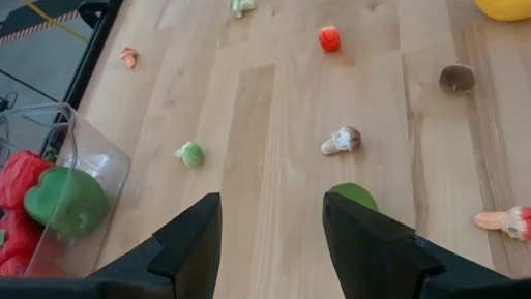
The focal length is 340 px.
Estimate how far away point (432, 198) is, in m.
0.27
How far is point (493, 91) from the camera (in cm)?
29.1
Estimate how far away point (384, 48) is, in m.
0.36
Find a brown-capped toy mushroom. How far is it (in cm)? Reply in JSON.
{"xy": [456, 79], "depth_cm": 29.2}
